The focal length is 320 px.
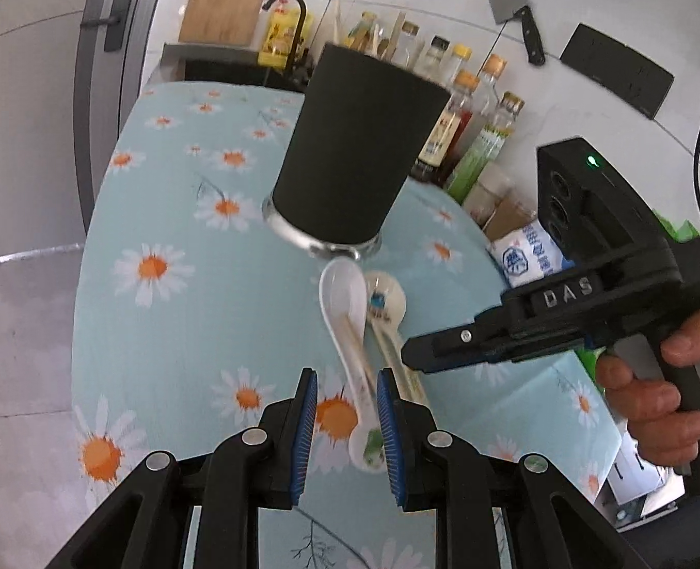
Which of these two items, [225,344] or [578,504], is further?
[225,344]

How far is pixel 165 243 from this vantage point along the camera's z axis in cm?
21.6

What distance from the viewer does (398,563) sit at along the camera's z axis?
0.394 feet

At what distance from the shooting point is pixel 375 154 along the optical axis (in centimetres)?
21.7

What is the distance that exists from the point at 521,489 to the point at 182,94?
2.226ft

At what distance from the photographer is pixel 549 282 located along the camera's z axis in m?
0.107

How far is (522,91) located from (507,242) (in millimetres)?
275

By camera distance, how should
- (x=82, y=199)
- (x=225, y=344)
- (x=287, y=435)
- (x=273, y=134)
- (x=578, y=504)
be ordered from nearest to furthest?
(x=578, y=504), (x=287, y=435), (x=225, y=344), (x=273, y=134), (x=82, y=199)

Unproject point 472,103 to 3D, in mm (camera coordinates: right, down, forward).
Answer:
(191, -286, 416)

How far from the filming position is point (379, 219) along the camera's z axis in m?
0.280

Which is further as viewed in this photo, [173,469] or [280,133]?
[280,133]

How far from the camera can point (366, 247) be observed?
11.49 inches

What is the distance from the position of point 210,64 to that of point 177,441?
3.607 feet

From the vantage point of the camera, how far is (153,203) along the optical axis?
0.241 metres

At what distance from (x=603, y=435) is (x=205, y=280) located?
1.391 ft

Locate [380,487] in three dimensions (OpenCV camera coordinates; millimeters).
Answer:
(17, 113, 152)

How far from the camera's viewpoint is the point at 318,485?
0.142 m

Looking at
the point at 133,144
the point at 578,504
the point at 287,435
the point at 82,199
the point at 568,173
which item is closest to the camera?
the point at 578,504

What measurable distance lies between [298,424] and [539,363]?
0.293 meters

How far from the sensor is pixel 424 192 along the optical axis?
46.5cm

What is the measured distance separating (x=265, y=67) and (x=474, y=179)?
88.2cm

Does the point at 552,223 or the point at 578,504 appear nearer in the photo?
the point at 578,504

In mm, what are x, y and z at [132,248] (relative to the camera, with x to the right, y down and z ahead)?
(-165, -30, 200)
